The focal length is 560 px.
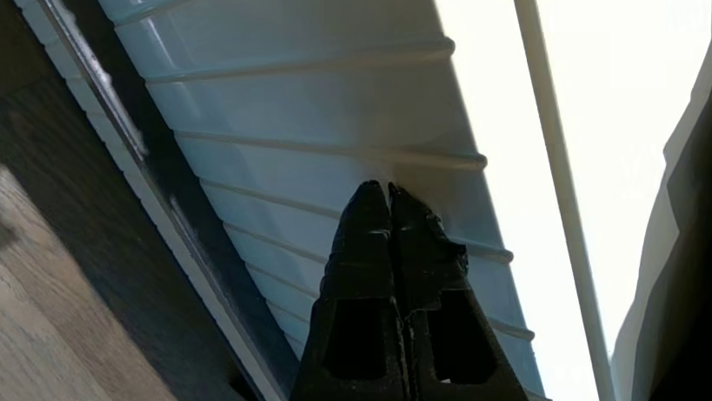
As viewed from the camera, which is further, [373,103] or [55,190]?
[55,190]

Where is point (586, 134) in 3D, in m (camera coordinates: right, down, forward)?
(0.050, -0.014, 0.124)

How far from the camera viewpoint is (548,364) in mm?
134

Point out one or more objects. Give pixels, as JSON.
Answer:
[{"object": "handle", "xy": [158, 208]}]

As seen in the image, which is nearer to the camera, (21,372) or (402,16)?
(402,16)

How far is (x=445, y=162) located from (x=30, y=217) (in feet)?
1.370

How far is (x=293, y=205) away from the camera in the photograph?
0.178 meters

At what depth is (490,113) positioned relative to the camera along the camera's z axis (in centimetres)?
10.7

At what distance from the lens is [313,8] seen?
0.117 meters

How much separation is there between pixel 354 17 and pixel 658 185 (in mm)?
92

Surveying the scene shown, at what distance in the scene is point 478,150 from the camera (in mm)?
107

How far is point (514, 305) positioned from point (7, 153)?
0.421 meters

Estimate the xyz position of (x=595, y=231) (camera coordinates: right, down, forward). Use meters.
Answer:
(0.056, 0.007, 0.132)

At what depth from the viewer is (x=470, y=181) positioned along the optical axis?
0.112 meters

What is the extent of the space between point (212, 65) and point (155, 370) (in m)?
0.422

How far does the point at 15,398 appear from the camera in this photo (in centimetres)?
43.4

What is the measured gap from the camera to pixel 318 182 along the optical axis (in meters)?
0.157
